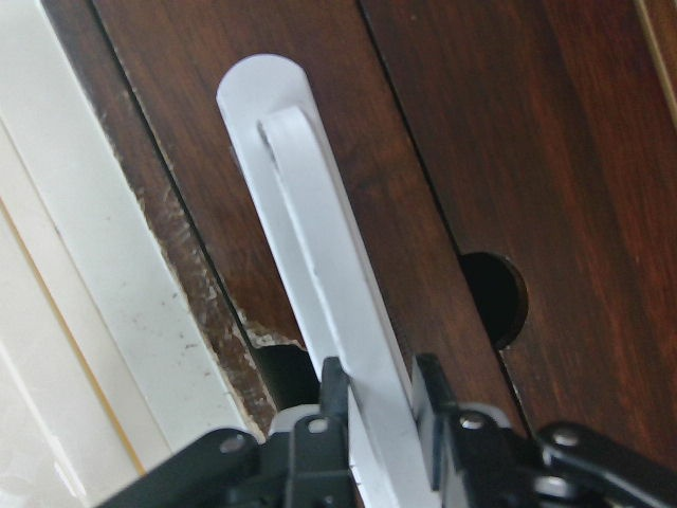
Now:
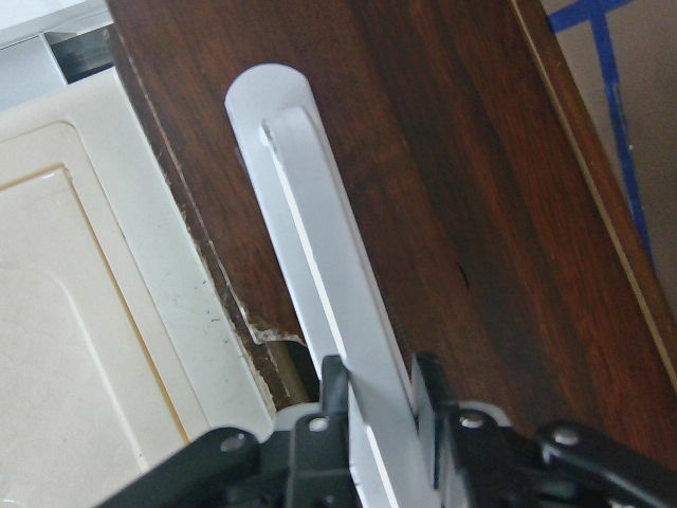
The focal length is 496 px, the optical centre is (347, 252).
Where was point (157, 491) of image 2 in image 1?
on the gripper
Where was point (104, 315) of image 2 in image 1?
[36, 342]
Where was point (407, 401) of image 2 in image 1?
moved
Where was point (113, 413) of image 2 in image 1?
[57, 469]
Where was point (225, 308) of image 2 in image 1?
[204, 332]
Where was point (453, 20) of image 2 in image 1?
out of view
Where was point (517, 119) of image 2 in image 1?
[604, 71]
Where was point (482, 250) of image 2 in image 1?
[549, 251]
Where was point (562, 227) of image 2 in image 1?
[651, 219]
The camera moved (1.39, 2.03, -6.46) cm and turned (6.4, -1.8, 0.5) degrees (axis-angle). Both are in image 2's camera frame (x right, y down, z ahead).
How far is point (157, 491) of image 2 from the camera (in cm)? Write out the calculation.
Same point in image 1: it moves with the camera, so can't triangulate
Depth ~ 8.9 cm
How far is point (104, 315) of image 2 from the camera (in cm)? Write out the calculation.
Same point in image 1: (36, 342)
Lens distortion: small
Corrected for the turn = (36, 342) rotated by (-6.4, 1.8, -0.5) degrees = (50, 401)
Disparity in y = 401 - 315 = 86 px
Pixels from centre = 401 - 252 = 149 px
Depth = (focal length * move down - pixels from centre * move ahead) / disparity = (496 * 2.03 - 149 * (-6.46)) / 86 = (1006.88 - (-962.54)) / 86 = 1969.42 / 86 = 22.9 cm
